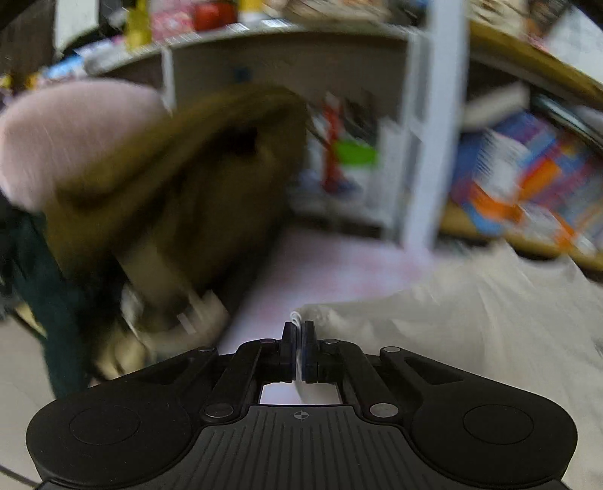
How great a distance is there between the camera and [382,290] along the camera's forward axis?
1.067 ft

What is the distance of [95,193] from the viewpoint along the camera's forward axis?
0.577 feet

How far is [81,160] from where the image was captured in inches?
9.03

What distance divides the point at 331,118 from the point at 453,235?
0.805ft

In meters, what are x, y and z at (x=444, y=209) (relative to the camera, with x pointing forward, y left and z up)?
(0.408, -0.227, 0.083)

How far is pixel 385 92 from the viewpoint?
0.467m

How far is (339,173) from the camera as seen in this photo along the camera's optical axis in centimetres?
40.2

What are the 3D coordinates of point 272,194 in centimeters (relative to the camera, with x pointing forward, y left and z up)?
(24.3, 2.7, 5.8)

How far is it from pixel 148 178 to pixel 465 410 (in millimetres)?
233

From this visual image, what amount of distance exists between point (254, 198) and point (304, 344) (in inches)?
5.95

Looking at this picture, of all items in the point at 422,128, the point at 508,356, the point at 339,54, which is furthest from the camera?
the point at 339,54

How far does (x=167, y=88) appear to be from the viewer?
14.59 inches

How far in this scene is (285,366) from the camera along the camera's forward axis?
0.317 ft

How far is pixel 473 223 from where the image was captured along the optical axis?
358 millimetres

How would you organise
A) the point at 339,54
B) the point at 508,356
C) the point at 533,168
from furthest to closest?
1. the point at 339,54
2. the point at 533,168
3. the point at 508,356

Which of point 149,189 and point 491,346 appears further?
point 491,346

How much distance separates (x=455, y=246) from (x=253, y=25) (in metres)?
0.433

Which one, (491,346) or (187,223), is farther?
(491,346)

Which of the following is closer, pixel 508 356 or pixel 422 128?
pixel 508 356

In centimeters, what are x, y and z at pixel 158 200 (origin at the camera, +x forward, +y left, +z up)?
(19.9, 11.4, 4.7)

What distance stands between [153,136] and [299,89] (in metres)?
0.412

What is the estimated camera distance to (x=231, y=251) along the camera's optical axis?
0.232 meters

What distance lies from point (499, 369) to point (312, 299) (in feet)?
0.736
